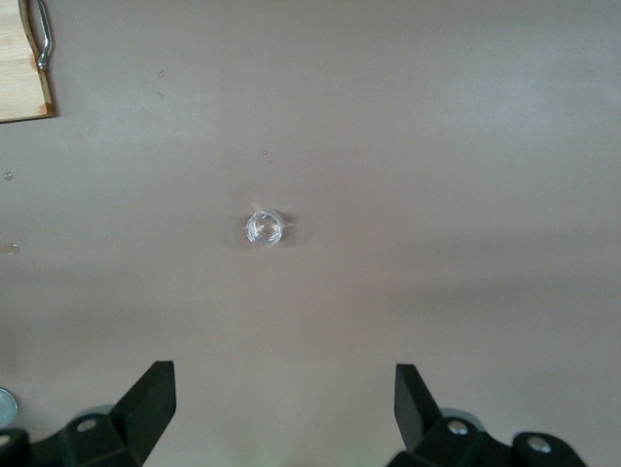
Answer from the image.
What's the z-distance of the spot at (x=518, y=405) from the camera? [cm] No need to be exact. 62 cm
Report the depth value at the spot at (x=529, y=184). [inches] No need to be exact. 22 in
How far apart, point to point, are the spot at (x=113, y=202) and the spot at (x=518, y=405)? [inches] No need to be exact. 29 in
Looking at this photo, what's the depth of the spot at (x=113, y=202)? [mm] 564 mm
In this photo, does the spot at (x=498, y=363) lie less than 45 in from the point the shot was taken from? yes
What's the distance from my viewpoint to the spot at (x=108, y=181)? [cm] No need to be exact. 56 cm
